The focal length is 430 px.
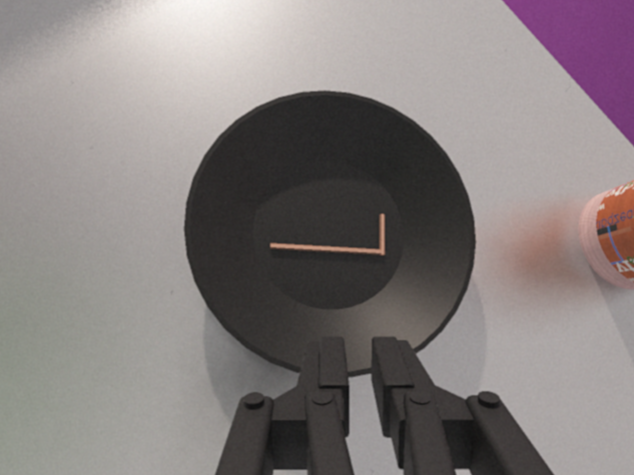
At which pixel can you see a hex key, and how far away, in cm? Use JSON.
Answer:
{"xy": [340, 249], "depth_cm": 24.9}

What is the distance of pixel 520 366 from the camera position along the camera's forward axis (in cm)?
25.6

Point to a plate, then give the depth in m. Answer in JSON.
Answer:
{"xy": [329, 200], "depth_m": 0.257}

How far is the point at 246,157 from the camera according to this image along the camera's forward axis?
244 millimetres

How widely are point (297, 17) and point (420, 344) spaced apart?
22.3 cm

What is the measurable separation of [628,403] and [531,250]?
0.353 feet

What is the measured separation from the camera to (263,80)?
273mm

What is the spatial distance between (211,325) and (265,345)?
38mm

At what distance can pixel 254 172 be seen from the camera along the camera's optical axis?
0.816 feet

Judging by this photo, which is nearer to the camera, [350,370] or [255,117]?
[350,370]

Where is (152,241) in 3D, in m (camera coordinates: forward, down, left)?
(0.241, 0.002, 0.092)

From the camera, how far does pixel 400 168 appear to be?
26.2cm

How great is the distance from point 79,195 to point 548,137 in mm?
301

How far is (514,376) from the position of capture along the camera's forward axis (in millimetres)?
254

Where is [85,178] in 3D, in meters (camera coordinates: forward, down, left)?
(0.243, -0.033, 0.131)

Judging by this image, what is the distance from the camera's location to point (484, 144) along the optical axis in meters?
0.287

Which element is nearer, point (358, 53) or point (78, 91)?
point (78, 91)

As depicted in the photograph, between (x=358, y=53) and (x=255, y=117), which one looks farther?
(x=358, y=53)

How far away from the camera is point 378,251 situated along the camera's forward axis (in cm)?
25.2
